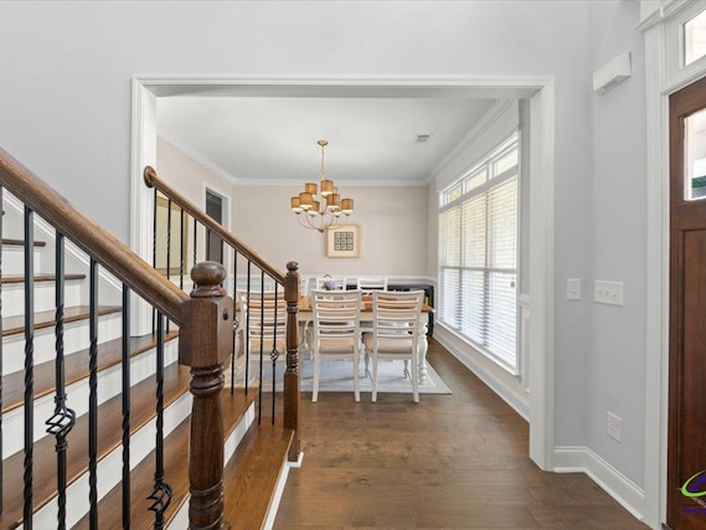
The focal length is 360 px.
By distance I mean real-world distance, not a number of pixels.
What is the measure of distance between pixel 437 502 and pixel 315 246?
4.99 m

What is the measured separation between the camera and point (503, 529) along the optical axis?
5.68 feet

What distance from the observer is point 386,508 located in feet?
6.04

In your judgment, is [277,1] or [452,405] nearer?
[277,1]

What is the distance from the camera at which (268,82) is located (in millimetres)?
2167

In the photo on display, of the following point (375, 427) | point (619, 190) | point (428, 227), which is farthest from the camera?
point (428, 227)

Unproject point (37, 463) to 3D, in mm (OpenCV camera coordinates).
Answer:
(-1005, 633, 1137)

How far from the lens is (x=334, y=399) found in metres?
3.24

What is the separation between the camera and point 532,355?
2.25 m

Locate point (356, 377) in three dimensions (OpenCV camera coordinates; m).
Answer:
(0.03, 1.00, 3.19)

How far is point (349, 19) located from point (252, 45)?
606 mm

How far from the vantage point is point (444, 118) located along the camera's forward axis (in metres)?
3.77

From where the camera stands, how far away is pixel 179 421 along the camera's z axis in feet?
5.71

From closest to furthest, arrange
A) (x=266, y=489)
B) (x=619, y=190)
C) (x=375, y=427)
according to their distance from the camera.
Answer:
(x=266, y=489), (x=619, y=190), (x=375, y=427)

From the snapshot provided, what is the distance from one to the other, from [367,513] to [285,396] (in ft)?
2.49

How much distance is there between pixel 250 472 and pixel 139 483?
52 centimetres

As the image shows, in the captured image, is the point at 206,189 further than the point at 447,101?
Yes

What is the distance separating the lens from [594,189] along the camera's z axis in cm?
216

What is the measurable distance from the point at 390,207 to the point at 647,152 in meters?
4.84

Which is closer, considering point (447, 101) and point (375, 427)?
point (375, 427)

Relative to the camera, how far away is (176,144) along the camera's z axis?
4426 millimetres

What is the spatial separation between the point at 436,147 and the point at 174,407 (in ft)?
13.7

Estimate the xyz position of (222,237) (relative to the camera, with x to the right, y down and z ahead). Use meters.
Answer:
(-0.82, -0.17, 2.24)
